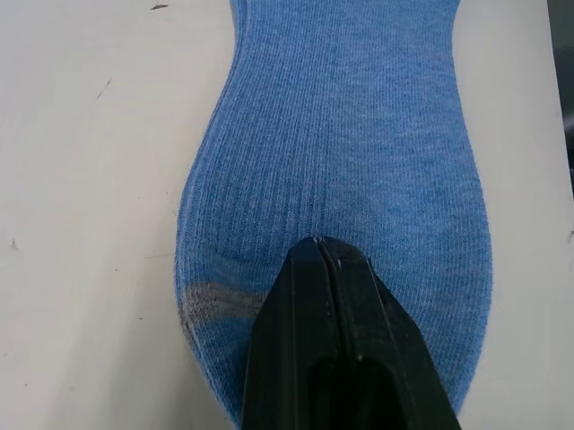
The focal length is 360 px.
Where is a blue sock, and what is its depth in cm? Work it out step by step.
Location: (335, 138)
Edges: (180, 212), (484, 212)
Apparent size = 484 − 180 = 304 px
Physical size ≈ 8.4 cm
Depth = focal length × physical size ÷ apparent size = 360 × 8.4 ÷ 304 = 9.9 cm
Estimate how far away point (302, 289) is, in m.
0.07
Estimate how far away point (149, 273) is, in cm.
9.7
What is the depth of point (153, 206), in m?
0.10
